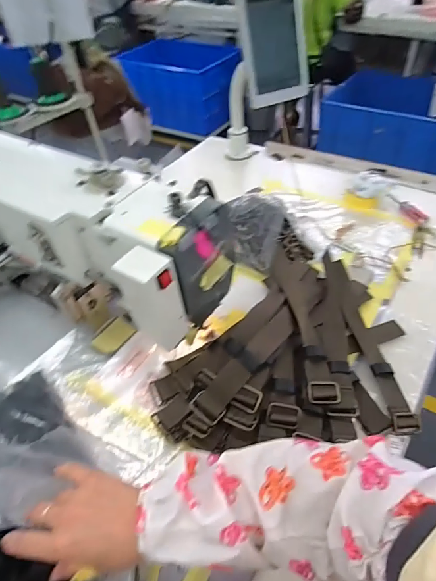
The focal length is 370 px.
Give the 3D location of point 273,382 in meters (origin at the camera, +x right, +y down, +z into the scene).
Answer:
(0.077, 0.128, 0.497)

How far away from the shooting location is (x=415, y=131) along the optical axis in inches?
87.10

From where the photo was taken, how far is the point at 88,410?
0.57m

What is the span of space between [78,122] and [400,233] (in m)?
1.00

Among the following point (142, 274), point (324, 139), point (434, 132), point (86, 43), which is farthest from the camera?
point (324, 139)

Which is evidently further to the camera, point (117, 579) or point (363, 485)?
point (117, 579)

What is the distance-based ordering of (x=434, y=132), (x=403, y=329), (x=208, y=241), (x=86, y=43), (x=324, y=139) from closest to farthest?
(x=208, y=241) → (x=403, y=329) → (x=86, y=43) → (x=434, y=132) → (x=324, y=139)

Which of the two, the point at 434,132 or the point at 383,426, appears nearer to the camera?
the point at 383,426

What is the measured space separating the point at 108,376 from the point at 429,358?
519 mm

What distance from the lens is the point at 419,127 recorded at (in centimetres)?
219.2

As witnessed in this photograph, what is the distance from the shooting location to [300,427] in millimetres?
477

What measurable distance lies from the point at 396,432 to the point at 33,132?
1.24m

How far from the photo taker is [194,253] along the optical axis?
0.43 metres

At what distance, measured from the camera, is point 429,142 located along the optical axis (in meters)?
2.18

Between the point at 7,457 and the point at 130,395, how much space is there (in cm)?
24.4

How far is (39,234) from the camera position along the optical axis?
50.9 cm

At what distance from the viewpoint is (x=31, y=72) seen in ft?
3.56

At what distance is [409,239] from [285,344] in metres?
0.43

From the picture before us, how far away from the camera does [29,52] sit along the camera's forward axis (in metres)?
1.07

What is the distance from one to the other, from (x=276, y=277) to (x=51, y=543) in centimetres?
48.4

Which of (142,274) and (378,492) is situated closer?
(378,492)

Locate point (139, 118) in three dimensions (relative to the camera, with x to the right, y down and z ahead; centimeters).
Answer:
(-26.3, -58.1, 131.8)

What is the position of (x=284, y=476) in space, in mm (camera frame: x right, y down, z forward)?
(53, 150, 283)
